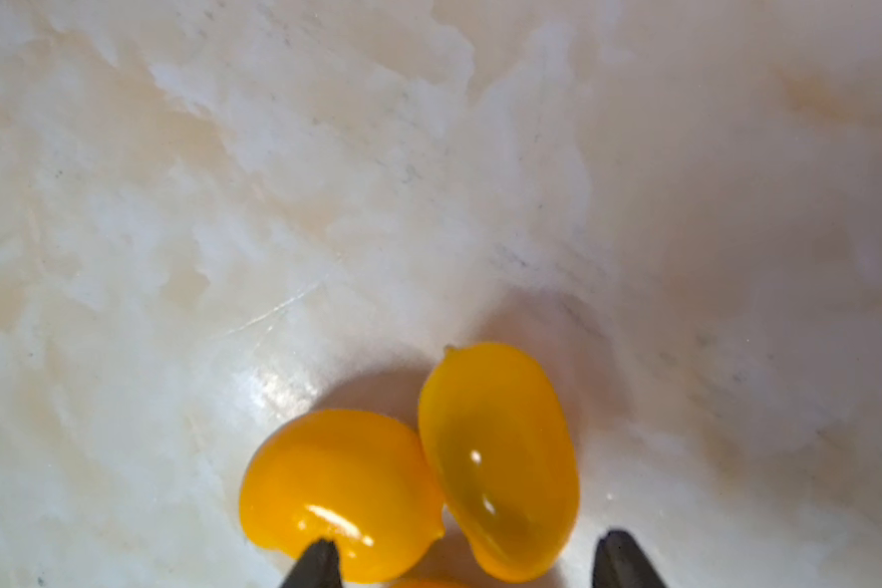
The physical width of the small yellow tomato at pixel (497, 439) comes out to 2.3 centimeters.
